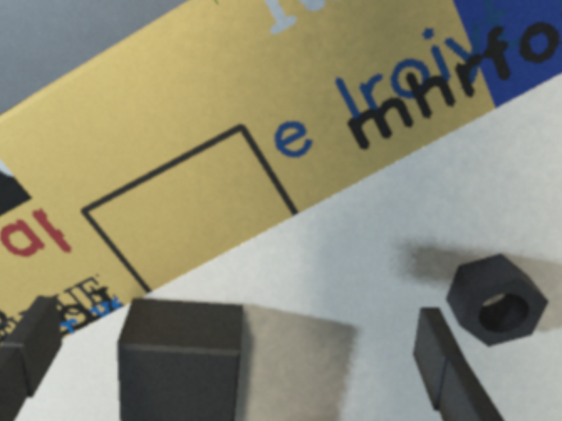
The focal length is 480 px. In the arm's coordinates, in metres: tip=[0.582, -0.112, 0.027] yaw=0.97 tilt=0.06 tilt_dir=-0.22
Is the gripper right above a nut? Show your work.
Nut: at (500, 312)
Spot straight below the gripper: (244, 206)
Error right in the image ~ 0.113 m
Error up in the image ~ -0.047 m
Image right, in the arm's axes = (cos(yaw), sin(yaw)) = (cos(0.97), sin(0.97)) = (0.565, 0.825)
Image up, in the arm's axes = (-sin(yaw), cos(yaw)) = (-0.825, 0.565)
Move = error right * image right + error up * image up = 0.113 * (0.565, 0.825) + (-0.047) * (-0.825, 0.565) = (0.103, 0.067) m
Target = tip + move = (0.582, -0.112) + (0.103, 0.067) = (0.685, -0.045) m
Distance to move = sqrt(0.103**2 + 0.067**2) = 0.123 m
Lined up (within 0.02 m)? 0.123 >= 0.02, so no
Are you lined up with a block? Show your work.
Block: at (178, 383)
Spot straight below the gripper: (244, 206)
Error right in the image ~ -0.025 m
Error up in the image ~ -0.066 m
Image right, in the arm's axes = (cos(yaw), sin(yaw)) = (cos(0.97), sin(0.97)) = (0.565, 0.825)
Image up, in the arm's axes = (-sin(yaw), cos(yaw)) = (-0.825, 0.565)
Move = error right * image right + error up * image up = -0.025 * (0.565, 0.825) + (-0.066) * (-0.825, 0.565) = (0.040, -0.058) m
Target = tip + move = (0.582, -0.112) + (0.040, -0.058) = (0.622, -0.170) m
Distance to move = sqrt(0.040**2 + (-0.058)**2) = 0.070 m
Lined up (within 0.02 m)? 0.070 >= 0.02, so no
